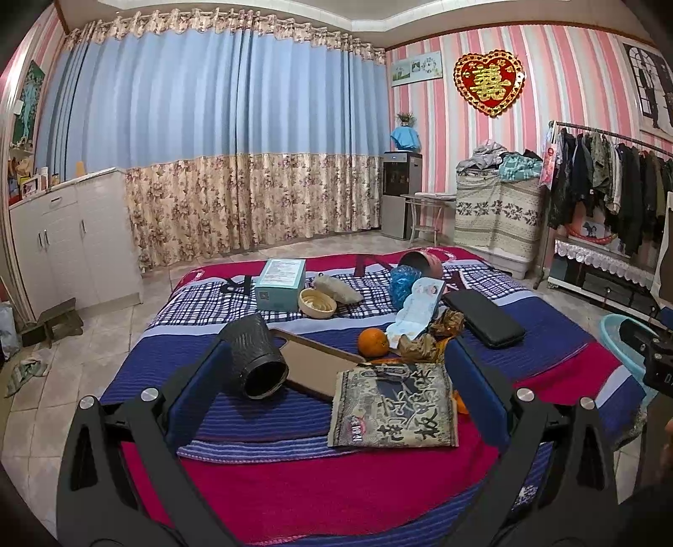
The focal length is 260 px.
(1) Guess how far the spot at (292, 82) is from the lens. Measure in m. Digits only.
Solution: 2.124
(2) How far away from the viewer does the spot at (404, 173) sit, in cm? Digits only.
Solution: 272.0
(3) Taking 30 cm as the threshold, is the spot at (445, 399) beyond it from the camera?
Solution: No
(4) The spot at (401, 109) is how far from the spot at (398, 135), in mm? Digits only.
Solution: 496
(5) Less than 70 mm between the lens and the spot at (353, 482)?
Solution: No
